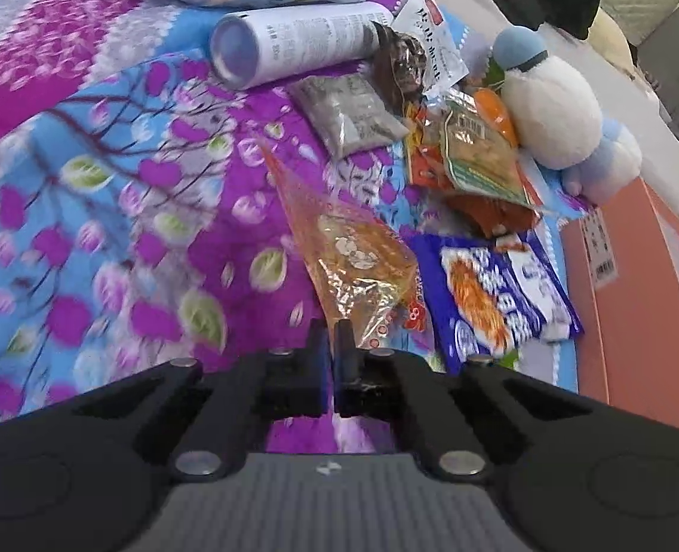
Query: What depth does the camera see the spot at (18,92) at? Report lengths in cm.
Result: 19.6
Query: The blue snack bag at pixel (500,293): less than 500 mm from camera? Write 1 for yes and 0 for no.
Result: 1
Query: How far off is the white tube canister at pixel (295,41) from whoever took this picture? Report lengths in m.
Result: 0.299
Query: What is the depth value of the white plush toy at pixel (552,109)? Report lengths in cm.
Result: 43.2
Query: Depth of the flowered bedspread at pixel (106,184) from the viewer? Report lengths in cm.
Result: 20.9
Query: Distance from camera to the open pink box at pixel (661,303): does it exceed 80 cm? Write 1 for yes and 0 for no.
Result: 0
